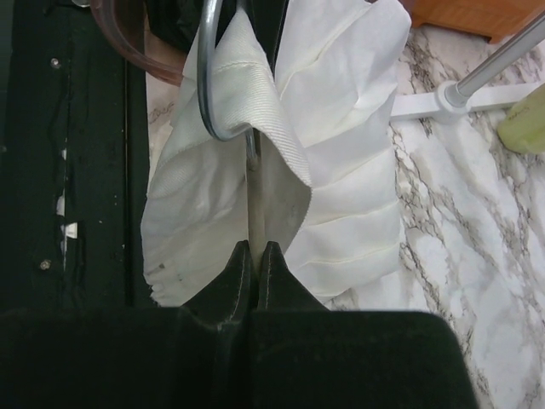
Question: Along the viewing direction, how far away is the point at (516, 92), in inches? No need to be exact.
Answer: Around 20 inches.

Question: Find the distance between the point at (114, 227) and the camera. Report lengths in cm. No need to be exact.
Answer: That's 36 centimeters.

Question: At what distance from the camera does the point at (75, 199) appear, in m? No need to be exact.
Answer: Depth: 0.36 meters.

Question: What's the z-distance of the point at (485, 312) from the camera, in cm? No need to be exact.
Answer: 42 centimeters or so.

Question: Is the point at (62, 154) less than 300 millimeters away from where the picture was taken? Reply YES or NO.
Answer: NO

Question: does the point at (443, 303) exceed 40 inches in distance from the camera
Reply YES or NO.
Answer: NO

